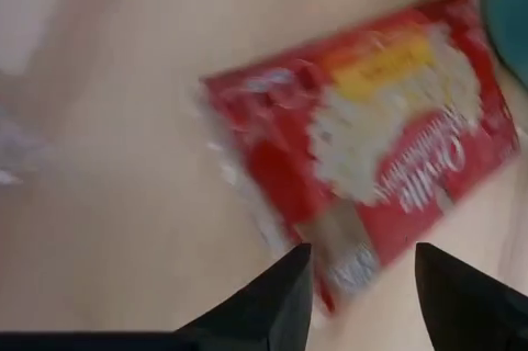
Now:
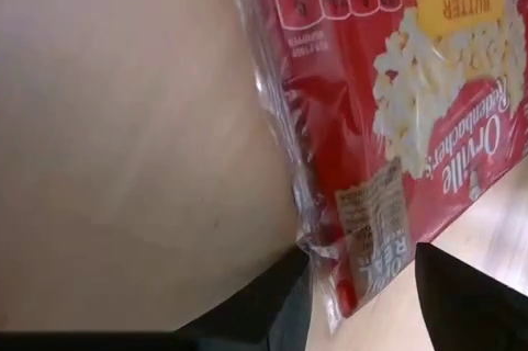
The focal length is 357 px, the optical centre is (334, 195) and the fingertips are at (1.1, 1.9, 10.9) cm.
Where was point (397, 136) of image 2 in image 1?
[342, 178]
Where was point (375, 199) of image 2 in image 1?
[331, 225]
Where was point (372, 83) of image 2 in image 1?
[309, 147]
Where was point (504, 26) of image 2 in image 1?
[438, 67]
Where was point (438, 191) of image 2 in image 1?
[398, 209]
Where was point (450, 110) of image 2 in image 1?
[394, 145]
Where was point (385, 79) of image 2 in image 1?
[320, 141]
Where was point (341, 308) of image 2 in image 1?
[324, 312]
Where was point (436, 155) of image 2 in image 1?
[387, 182]
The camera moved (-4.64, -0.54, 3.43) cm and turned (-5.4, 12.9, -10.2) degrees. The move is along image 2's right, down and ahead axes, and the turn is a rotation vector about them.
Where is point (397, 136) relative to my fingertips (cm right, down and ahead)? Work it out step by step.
Match in image 1: (342, 178)
Lens distortion: small
Without the rotation = (342, 178) rotated by (5.4, -12.9, 10.2) degrees = (267, 138)
Disparity in x = 267 - 397 = -130 px
Pixels from centre = 267 - 334 = -67 px
Depth = (focal length × move right - pixels from centre × move ahead) / disparity = (357 × (-4.64) - (-67) × 3.43) / (-130) = (-1656.48 - (-229.81)) / (-130) = -1426.67 / (-130) = 11.0 cm
Right of the camera = (x - centre x) × depth / focal length = (397 - 334) × 11.0 / 357 = 1.9 cm
Down from the camera = (y - centre y) × depth / focal length = (136 - 195) × 11.0 / 357 = -1.8 cm
Offset = (right, down, depth) - fingertips = (1.9, -1.8, 11.0) - (1.1, 1.9, 10.9) = (0.8, -3.7, 0.1) cm
Would the fingertips close on that exact spot? no
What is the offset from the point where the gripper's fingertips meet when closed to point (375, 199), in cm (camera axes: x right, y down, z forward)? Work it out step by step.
Match in image 1: (331, 225)
Lens distortion: small
Without the rotation = (331, 225) rotated by (5.4, -12.9, 10.2) degrees = (247, 183)
Disparity in x = 247 - 375 = -128 px
Pixels from centre = 247 - 334 = -87 px
Depth = (focal length × move right - pixels from centre × move ahead) / disparity = (357 × (-4.64) - (-87) × 3.43) / (-128) = (-1656.48 - (-298.41)) / (-128) = -1358.07 / (-128) = 10.6 cm
Right of the camera = (x - centre x) × depth / focal length = (375 - 334) × 10.6 / 357 = 1.2 cm
Down from the camera = (y - centre y) × depth / focal length = (199 - 195) × 10.6 / 357 = 0.1 cm
Offset = (right, down, depth) - fingertips = (1.2, 0.1, 10.6) - (1.1, 1.9, 10.9) = (0.1, -1.8, -0.3) cm
Would the fingertips close on that exact spot? maybe
